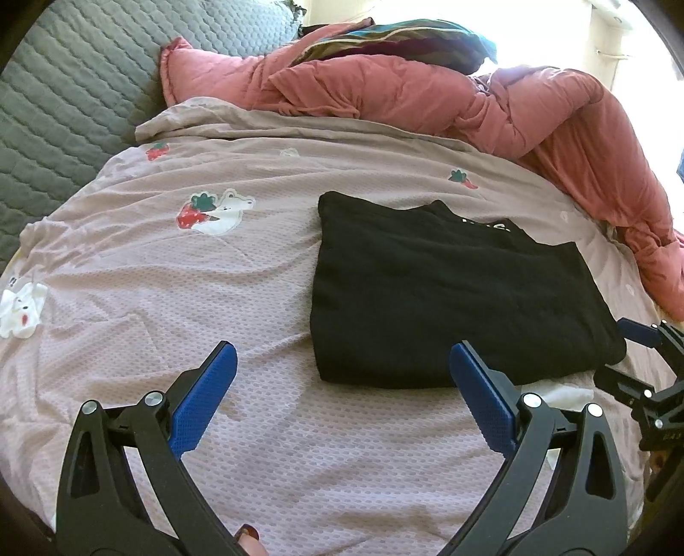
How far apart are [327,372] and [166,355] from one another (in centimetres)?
11.8

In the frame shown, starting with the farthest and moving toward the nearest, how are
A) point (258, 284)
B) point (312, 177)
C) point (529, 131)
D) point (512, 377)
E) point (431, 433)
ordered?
point (529, 131) > point (312, 177) > point (258, 284) > point (512, 377) > point (431, 433)

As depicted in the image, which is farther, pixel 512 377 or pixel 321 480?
pixel 512 377

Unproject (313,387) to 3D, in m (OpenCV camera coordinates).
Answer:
(-0.018, 0.073, 0.157)

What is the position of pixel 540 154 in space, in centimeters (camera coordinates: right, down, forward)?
(51.8, -31.0, 48.8)

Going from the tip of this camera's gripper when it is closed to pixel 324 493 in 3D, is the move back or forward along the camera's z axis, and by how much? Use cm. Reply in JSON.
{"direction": "back", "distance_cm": 1.9}

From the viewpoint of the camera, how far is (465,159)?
1.554 ft

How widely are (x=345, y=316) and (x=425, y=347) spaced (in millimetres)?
61

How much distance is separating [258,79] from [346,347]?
0.652 meters

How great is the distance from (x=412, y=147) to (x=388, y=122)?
0.247ft

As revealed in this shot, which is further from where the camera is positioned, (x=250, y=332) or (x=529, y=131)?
(x=529, y=131)

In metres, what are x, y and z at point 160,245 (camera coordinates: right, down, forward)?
(-0.196, -0.030, 0.235)

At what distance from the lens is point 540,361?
0.174 m

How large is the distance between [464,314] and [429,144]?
42.4cm

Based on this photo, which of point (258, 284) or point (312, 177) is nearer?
point (258, 284)

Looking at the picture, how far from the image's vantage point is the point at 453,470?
0.408 ft

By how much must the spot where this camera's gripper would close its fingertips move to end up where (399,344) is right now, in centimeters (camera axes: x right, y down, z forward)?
(3.9, 1.3, 4.0)

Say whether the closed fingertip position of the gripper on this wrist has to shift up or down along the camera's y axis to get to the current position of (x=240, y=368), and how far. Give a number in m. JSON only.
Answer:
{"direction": "down", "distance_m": 0.026}

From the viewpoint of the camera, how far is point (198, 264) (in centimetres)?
22.4

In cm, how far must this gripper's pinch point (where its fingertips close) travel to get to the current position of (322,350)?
3.5

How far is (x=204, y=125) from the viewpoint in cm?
42.4

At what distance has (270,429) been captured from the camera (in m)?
0.128

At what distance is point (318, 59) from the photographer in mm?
452

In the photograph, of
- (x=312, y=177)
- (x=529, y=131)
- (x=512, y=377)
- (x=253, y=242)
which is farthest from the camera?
(x=529, y=131)

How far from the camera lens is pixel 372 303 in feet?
0.641

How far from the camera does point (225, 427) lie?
0.127 m

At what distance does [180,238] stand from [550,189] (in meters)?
0.739
